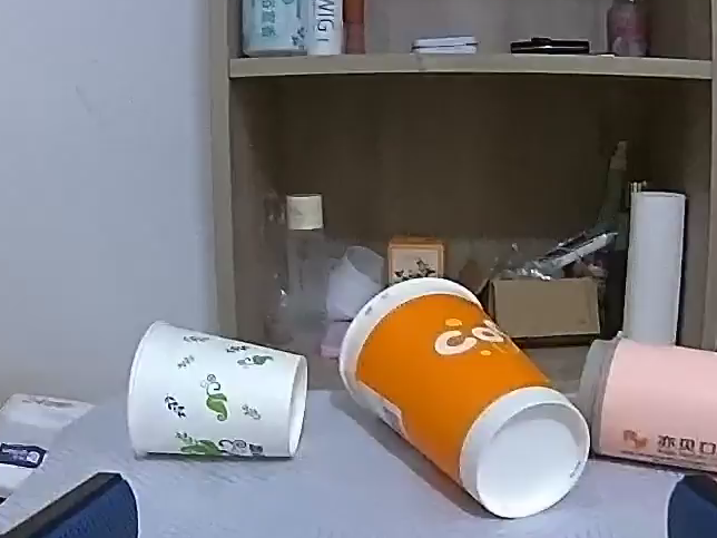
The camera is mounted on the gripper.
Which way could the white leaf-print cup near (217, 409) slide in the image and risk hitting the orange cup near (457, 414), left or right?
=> right
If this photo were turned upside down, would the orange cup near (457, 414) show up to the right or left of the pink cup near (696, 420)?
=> right
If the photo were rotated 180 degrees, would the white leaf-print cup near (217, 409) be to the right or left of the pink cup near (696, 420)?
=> right
